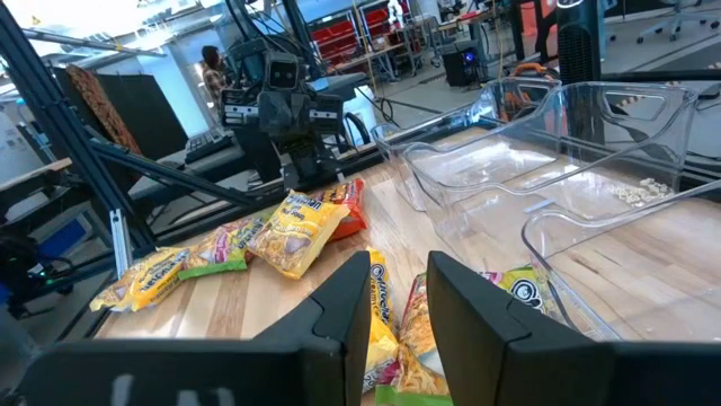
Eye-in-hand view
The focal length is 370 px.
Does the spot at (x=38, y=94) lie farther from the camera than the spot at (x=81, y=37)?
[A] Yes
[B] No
B
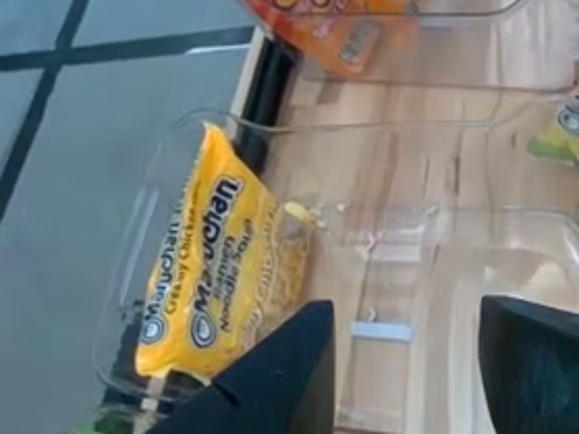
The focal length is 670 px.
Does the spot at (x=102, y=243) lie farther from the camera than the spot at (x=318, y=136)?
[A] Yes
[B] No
A
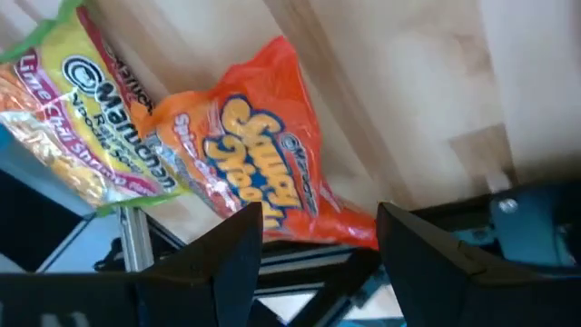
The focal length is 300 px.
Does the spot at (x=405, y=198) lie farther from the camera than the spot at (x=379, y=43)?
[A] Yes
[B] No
A
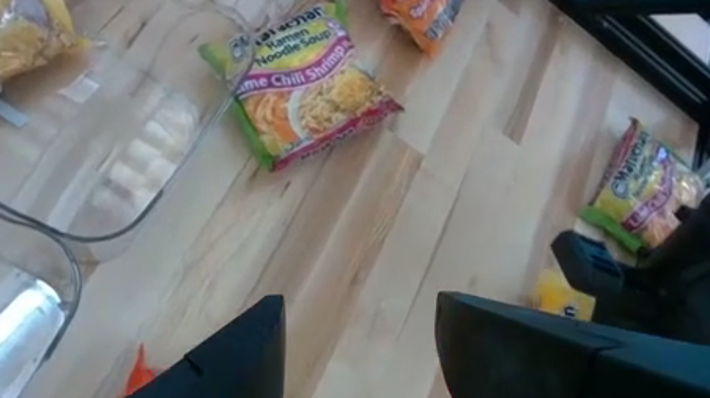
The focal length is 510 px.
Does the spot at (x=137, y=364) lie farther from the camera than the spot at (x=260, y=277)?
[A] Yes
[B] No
B
